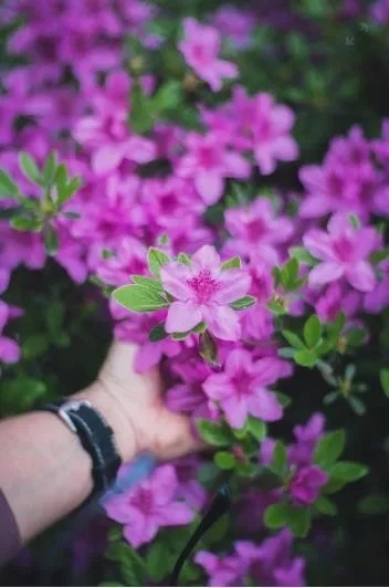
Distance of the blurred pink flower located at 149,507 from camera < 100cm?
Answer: yes
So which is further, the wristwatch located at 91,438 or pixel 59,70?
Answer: pixel 59,70
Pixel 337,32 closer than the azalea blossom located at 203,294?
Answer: no
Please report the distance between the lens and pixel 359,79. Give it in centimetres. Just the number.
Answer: 104.2
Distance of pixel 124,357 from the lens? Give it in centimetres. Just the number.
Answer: 83.6
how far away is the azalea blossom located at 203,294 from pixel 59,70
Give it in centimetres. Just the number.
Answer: 41.0
